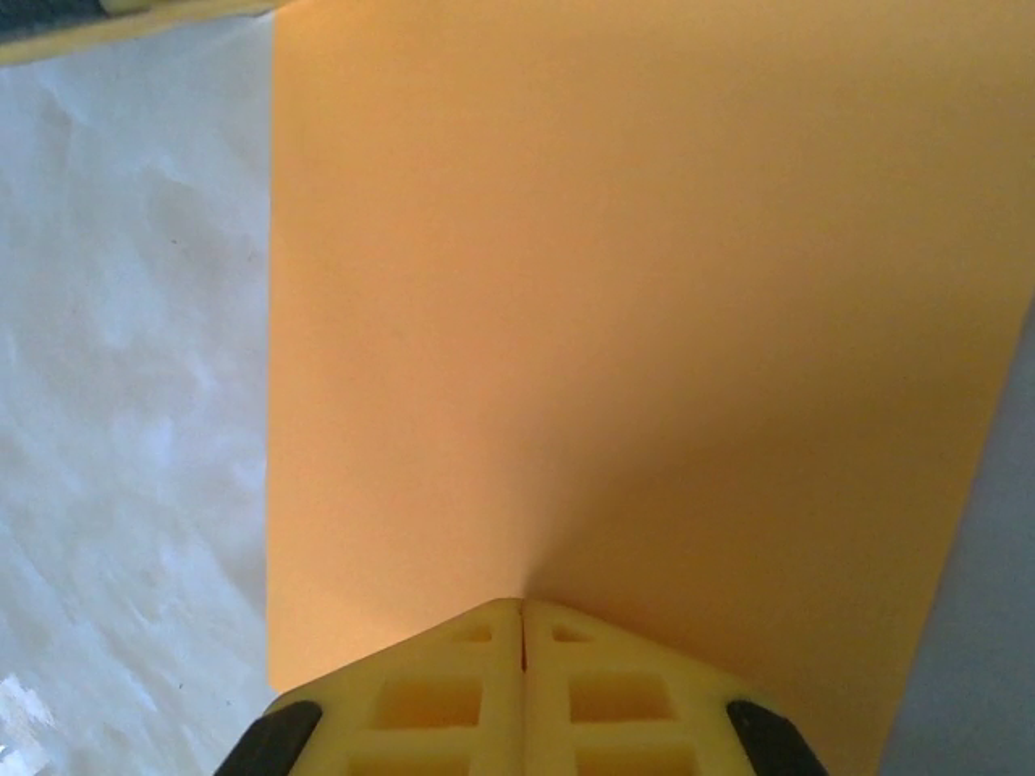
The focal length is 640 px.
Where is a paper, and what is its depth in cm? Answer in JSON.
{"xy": [647, 324], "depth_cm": 7.6}
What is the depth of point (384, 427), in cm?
9.9
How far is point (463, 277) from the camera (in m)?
0.09
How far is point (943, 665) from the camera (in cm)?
6.8
